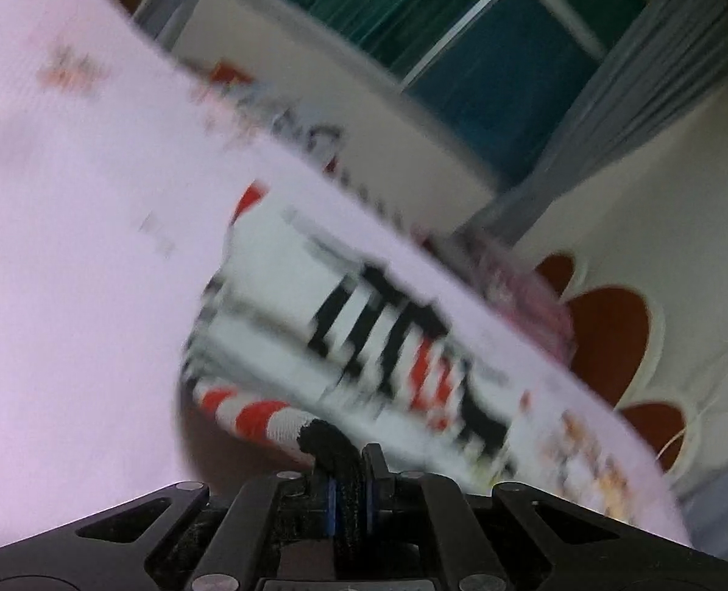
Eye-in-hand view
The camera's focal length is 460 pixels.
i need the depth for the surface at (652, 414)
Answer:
132.9 cm.
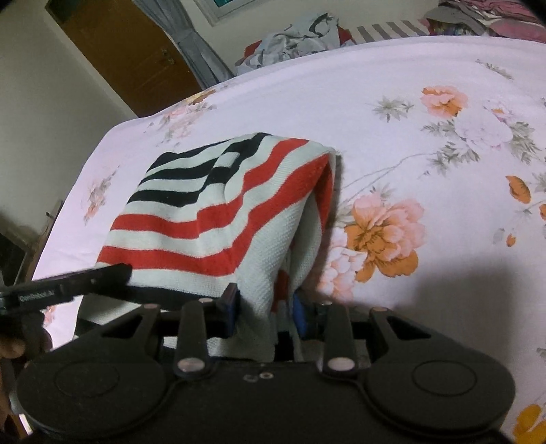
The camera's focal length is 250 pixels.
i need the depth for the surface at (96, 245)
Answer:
30.1 cm.
